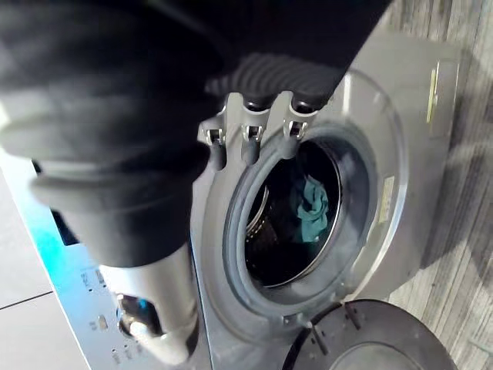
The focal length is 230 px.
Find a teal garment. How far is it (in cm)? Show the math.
Position in the image: (309, 200)
Endpoints: (294, 212), (328, 204)
Size in the image = √((328 − 294)² + (212 − 204)²) = 35 px
Physical size ≈ 7.9 cm
Depth = focal length × physical size / size in the image = 230 × 7.9 / 35 = 51.9 cm
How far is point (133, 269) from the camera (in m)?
0.063
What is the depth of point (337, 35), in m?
0.066
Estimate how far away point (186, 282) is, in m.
0.076
